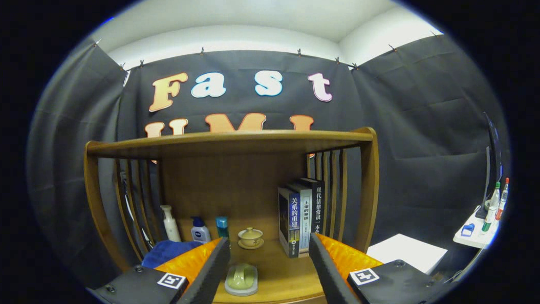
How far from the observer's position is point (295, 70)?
3.775 feet

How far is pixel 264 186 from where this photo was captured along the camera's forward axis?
0.58 metres

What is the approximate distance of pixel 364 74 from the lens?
124.9cm

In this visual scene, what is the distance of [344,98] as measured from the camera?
1.23 m

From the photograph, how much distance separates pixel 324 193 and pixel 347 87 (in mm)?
1251

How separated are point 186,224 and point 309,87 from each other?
4.066ft

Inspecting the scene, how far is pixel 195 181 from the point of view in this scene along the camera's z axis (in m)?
0.54

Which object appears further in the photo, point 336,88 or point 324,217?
point 336,88

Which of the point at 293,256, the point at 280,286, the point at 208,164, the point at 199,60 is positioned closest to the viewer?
the point at 280,286

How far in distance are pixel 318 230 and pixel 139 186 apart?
53.6 centimetres

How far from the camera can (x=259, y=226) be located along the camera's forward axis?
55.5cm

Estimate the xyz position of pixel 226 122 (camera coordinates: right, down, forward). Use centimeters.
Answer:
(-26.2, -21.4, 98.5)

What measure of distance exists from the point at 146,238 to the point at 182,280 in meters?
0.47

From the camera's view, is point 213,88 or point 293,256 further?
point 213,88

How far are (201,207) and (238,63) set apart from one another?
1100 millimetres

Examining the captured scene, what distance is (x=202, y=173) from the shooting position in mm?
552

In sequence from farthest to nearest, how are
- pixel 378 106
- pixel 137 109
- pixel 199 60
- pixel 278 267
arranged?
pixel 378 106 > pixel 199 60 > pixel 137 109 > pixel 278 267

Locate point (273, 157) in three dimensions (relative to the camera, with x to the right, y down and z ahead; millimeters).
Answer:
(13, 24, 595)

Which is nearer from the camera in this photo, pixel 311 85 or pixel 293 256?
pixel 293 256

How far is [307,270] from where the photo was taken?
326 mm

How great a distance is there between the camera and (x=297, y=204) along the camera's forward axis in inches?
16.39

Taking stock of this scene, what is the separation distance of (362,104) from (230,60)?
3.796 feet

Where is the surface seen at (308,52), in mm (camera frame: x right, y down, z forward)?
(363, -1128, 1323)
